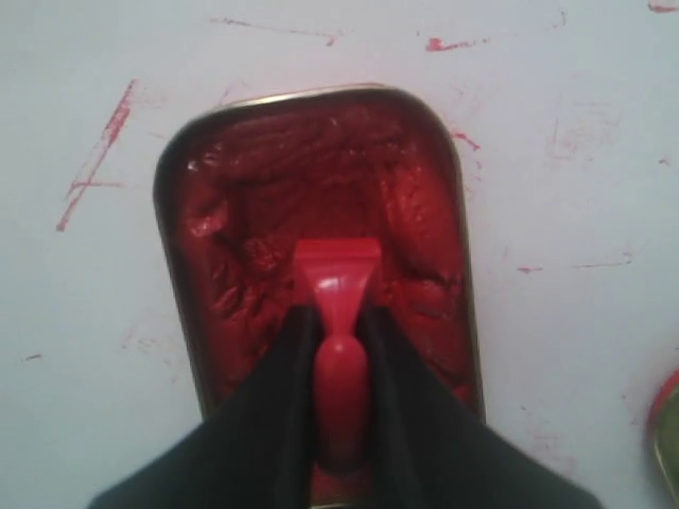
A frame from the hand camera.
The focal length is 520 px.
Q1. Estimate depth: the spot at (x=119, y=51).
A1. Around 15.3 cm

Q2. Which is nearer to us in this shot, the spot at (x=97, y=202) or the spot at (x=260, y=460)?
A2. The spot at (x=260, y=460)

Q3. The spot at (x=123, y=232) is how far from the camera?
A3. Around 16.4 cm

